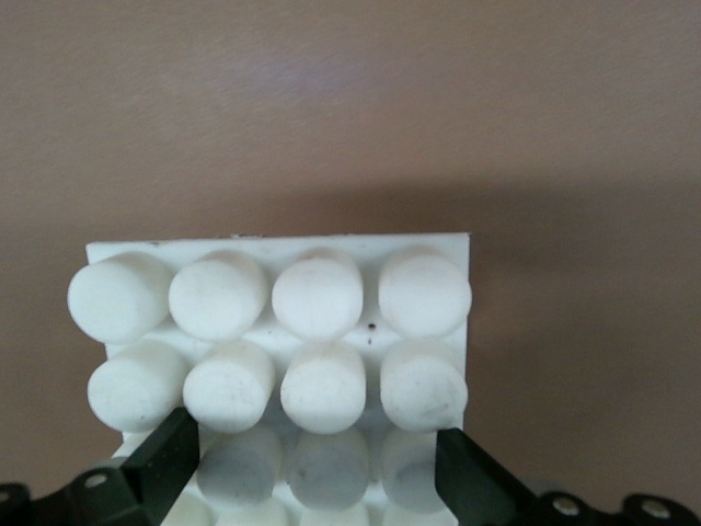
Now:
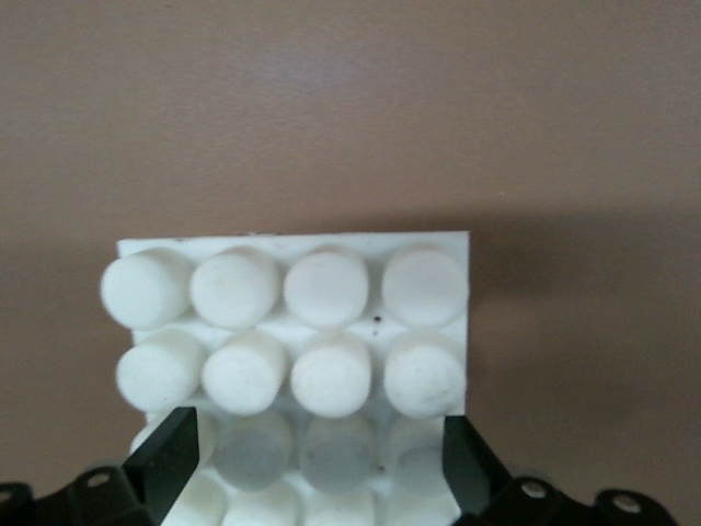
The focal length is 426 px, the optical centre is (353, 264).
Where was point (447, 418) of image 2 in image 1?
on the gripper
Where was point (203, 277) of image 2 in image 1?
moved
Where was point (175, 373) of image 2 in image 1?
moved
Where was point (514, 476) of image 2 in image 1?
on the gripper
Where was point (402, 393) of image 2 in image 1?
moved
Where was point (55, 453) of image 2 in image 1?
out of view
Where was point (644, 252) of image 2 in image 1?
hidden
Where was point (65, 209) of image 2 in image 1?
out of view
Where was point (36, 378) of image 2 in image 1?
out of view
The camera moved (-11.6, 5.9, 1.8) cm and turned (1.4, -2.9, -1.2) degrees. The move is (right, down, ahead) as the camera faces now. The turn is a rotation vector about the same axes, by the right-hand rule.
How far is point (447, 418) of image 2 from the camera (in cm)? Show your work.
Same point in image 1: it moves with the camera, so can't triangulate
Estimated depth: about 14.3 cm
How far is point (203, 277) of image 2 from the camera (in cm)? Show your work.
Same point in image 1: it moved, so can't triangulate
Estimated depth: about 13.0 cm
